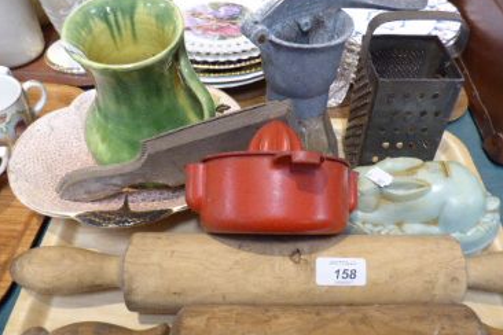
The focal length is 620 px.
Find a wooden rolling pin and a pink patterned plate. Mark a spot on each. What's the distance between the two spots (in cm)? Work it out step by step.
Wooden rolling pin: at (283, 269), depth ≈ 47.6 cm
Pink patterned plate: at (72, 154), depth ≈ 56.9 cm
Gap across the image ≈ 21.4 cm
Depth gap = 56.9 - 47.6 = 9.3 cm
Distance = sqrt(gap across the image^2 + depth gap^2) = sqrt(21.4^2 + 9.3^2) = 23.3 cm
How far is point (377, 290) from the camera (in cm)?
47.7
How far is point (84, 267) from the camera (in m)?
0.48
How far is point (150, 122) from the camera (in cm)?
52.7
